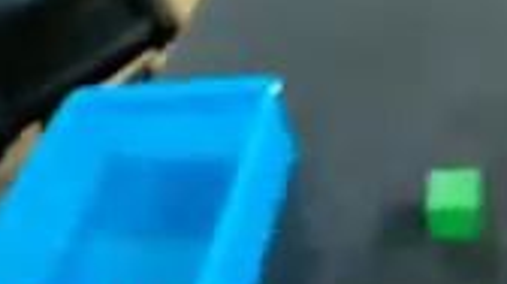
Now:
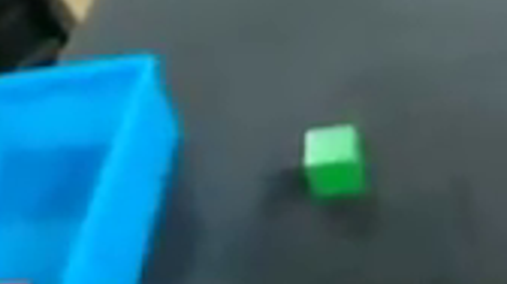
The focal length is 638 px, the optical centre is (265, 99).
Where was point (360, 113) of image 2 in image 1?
[480, 152]
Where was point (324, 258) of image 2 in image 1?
out of view
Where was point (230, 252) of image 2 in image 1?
out of view
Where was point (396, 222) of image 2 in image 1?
out of view
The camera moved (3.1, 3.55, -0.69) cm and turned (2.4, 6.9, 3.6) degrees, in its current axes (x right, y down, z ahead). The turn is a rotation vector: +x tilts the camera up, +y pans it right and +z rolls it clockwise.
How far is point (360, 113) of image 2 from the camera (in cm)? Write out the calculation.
Match in image 1: (480, 152)
Lens distortion: too large to triangulate
Depth ≈ 44.1 cm
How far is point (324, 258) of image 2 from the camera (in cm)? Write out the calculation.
Match in image 1: out of view, so can't triangulate
Depth ≈ 35.3 cm
